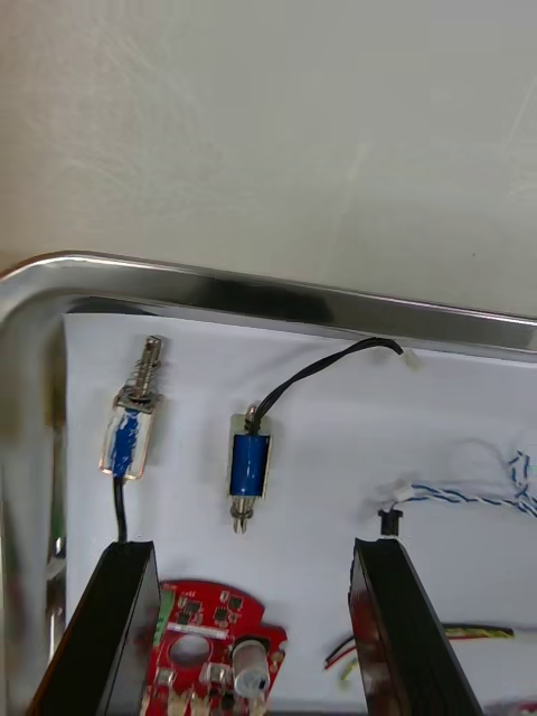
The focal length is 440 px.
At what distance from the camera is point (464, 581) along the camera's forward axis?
21.0 centimetres

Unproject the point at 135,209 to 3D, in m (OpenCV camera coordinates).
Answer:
(-0.041, -0.046, 0.146)

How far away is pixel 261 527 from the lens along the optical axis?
18.9 centimetres

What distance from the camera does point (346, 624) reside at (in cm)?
21.2

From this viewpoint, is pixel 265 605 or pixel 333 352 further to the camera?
pixel 265 605

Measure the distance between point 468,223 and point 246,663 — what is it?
0.205 meters

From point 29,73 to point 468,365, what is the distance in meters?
0.181

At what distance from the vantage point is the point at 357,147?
0.479 feet

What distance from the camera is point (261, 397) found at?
6.66 inches

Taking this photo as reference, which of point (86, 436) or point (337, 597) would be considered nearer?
point (86, 436)

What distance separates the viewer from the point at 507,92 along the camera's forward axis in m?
0.145

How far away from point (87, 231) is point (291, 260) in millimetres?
70

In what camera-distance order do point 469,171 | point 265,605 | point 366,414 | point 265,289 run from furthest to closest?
point 265,605, point 366,414, point 469,171, point 265,289

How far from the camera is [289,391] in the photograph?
0.555 ft

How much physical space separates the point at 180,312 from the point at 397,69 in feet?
0.348

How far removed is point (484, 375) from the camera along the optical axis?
0.574ft

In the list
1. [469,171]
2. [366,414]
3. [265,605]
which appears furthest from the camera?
[265,605]

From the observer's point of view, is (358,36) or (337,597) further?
(337,597)

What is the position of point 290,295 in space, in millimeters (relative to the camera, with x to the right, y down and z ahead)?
(10, -15, 130)

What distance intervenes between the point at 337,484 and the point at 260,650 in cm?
8.8

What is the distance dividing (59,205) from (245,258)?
2.50 inches

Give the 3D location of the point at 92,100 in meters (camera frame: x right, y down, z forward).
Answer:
(-0.051, -0.077, 0.135)

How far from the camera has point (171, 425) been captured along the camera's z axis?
0.170m
